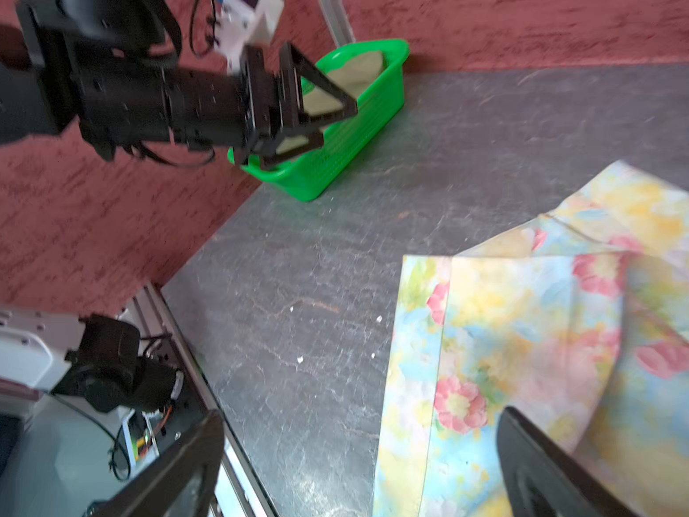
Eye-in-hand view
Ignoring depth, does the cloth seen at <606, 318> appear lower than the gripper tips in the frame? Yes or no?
no
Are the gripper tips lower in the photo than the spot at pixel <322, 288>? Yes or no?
yes
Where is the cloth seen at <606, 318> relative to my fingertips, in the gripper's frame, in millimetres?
right: 205, down: 62, forward: 130
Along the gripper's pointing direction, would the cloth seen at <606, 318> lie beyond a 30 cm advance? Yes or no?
no
